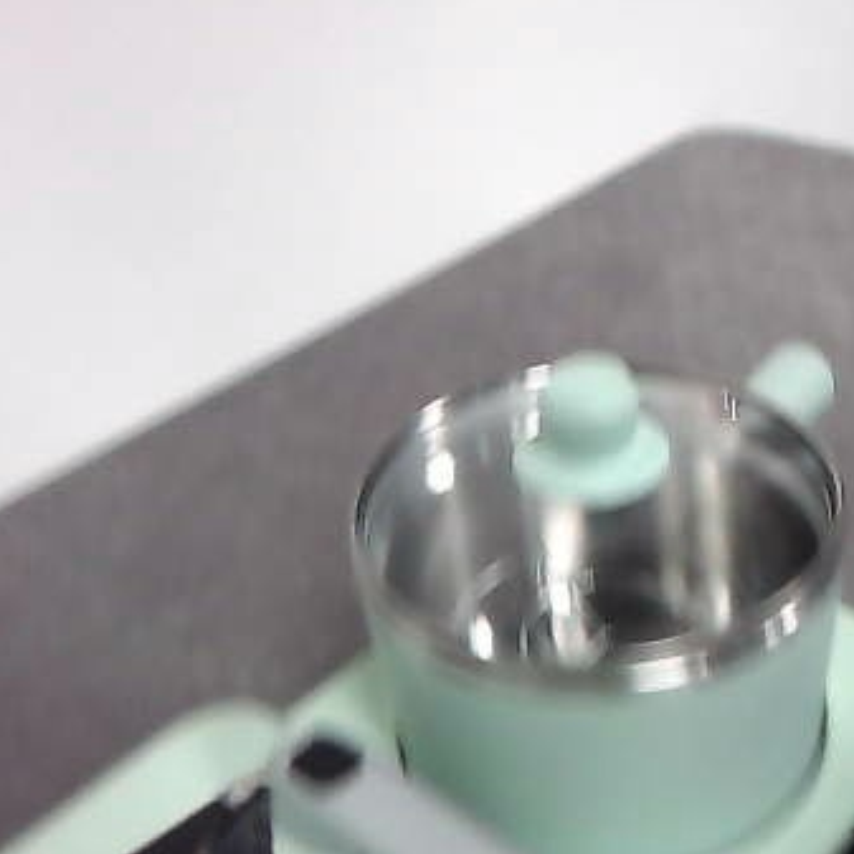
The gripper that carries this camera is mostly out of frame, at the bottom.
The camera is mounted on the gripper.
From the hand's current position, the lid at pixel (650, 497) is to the right.
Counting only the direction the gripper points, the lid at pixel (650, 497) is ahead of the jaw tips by 0.237 m.
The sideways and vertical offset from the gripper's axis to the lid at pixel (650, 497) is 0.022 m right and 0.044 m down.
